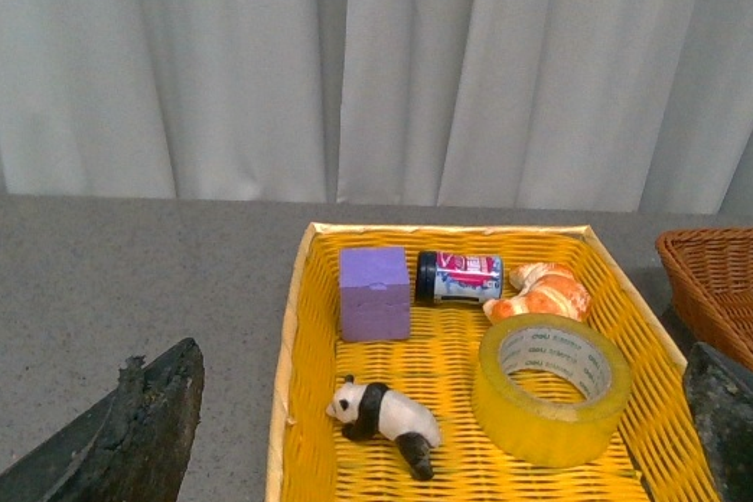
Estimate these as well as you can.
In the camera image, with column numbers increasing rightward, does the tape have a smaller or larger column number than the gripper?
larger
If I slice the image with a vertical cut through the gripper, which piece, left or right, would contain the tape?
right
